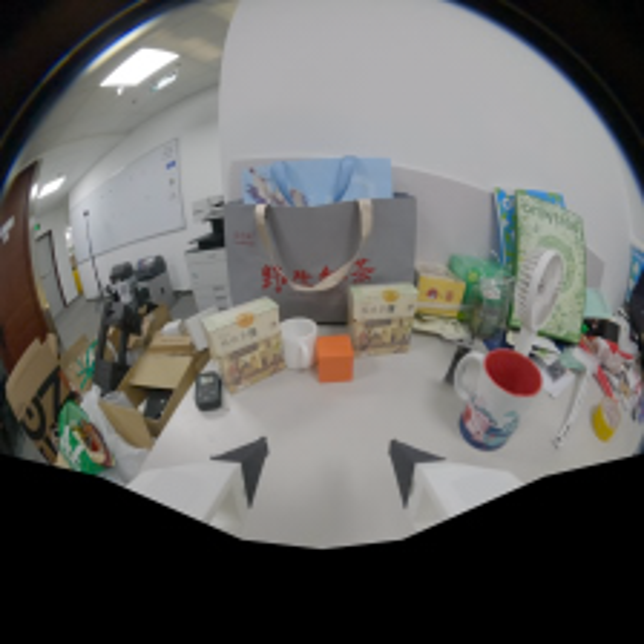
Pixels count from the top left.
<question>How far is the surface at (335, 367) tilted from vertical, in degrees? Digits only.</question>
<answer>1</answer>
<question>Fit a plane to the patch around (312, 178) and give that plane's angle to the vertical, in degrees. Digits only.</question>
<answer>1</answer>
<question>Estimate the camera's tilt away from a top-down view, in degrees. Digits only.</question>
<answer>61</answer>
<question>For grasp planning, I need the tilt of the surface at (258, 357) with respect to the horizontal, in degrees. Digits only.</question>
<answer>87</answer>
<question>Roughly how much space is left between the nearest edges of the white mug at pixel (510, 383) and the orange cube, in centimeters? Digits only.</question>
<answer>13.7</answer>
